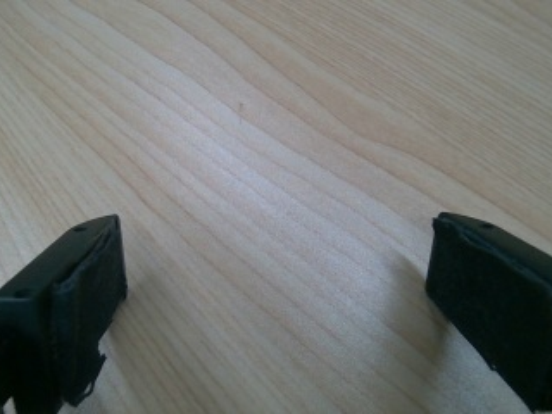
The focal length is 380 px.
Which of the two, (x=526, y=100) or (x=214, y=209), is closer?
(x=214, y=209)

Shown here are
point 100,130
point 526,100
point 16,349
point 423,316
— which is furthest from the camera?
point 526,100

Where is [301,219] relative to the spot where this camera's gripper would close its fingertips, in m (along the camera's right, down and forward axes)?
(0.009, -0.003, 0.000)

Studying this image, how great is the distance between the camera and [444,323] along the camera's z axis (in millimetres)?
102

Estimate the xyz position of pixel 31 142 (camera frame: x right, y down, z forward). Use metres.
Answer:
(-0.082, -0.022, 0.118)

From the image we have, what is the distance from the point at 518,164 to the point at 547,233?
0.97 inches

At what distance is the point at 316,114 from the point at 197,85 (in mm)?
45

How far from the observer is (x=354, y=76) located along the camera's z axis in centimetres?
14.4

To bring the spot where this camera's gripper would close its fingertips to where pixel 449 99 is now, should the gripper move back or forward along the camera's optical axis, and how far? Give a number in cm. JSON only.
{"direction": "forward", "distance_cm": 2.9}

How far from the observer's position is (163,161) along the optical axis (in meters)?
0.12

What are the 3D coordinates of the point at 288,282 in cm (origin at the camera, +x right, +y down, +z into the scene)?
(0.3, 2.1, 10.4)

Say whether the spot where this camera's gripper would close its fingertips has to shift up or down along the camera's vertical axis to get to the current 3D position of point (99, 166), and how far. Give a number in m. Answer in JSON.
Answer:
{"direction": "up", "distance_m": 0.020}

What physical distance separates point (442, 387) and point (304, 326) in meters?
0.04

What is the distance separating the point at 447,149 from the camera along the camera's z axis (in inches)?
5.12

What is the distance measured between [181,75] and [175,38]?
2.1cm

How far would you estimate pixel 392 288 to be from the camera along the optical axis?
0.347 ft

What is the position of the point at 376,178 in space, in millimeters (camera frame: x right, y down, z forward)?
(32, -9, 122)

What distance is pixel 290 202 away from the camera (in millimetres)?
116

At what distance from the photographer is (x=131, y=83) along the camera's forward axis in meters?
0.13

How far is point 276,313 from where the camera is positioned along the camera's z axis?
0.327 ft

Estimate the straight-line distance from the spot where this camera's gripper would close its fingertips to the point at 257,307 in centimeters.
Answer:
2.4

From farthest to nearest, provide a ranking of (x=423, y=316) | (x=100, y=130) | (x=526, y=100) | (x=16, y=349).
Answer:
(x=526, y=100), (x=100, y=130), (x=423, y=316), (x=16, y=349)

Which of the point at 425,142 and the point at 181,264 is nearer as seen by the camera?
the point at 181,264

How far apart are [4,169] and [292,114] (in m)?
0.10

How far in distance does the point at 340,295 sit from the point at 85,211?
78 millimetres

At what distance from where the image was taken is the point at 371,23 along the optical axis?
6.27 inches

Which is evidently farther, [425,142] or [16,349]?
[425,142]
